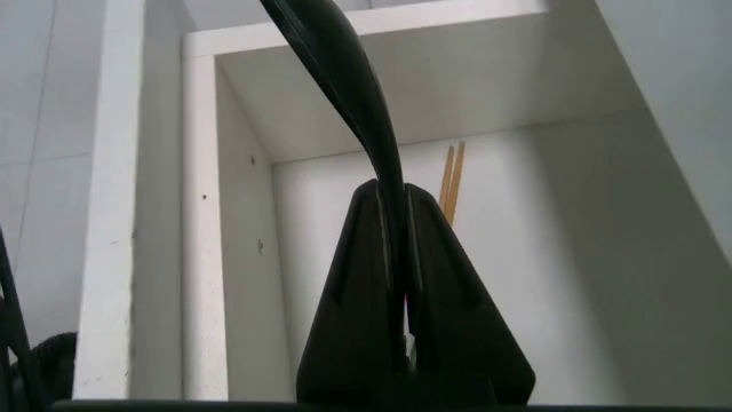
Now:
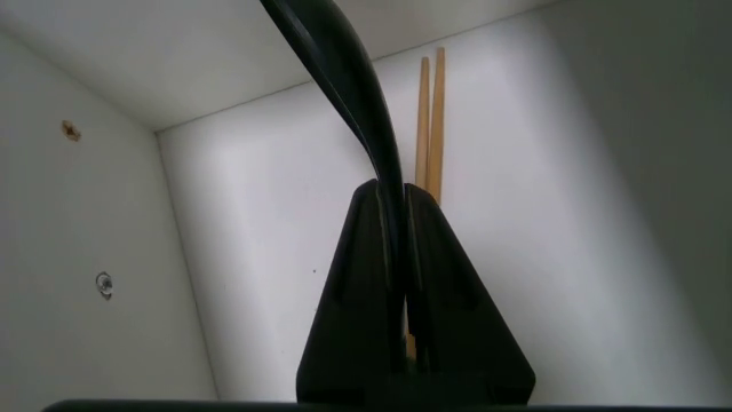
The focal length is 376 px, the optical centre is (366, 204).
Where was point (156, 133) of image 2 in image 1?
[272, 165]
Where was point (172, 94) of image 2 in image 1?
[294, 145]
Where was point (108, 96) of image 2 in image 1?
[261, 141]
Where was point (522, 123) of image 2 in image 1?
[510, 198]
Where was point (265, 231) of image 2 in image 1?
[332, 240]
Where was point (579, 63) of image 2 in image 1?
[552, 166]
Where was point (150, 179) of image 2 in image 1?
[269, 194]
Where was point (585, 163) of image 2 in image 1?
[548, 231]
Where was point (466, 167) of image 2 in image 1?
[469, 221]
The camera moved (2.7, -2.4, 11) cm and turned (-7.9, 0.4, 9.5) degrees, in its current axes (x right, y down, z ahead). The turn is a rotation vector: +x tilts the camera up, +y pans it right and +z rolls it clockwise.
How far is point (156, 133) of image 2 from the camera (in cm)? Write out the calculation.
Same point in image 1: (272, 165)
Lens distortion: small
Corrected for the turn = (272, 165) rotated by (7.9, -0.4, -9.5) degrees = (258, 128)
Parallax in x = 258 − 156 = 102 px
Pixels from centre = 258 − 366 = -108 px
Depth = (focal length × move right − pixels from centre × move ahead) / parallax = (376 × 2.7 − (-108) × 11) / 102 = (1015.2 − (-1188)) / 102 = 2203.2 / 102 = 21.6 cm
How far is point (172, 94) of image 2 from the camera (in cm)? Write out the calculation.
Same point in image 1: (294, 145)
Lens distortion: small
Corrected for the turn = (294, 145) rotated by (7.9, -0.4, -9.5) degrees = (276, 104)
Parallax in x = 276 − 172 = 104 px
Pixels from centre = 276 − 366 = -90 px
Depth = (focal length × move right − pixels from centre × move ahead) / parallax = (376 × 2.7 − (-90) × 11) / 104 = (1015.2 − (-990)) / 104 = 2005.2 / 104 = 19.3 cm
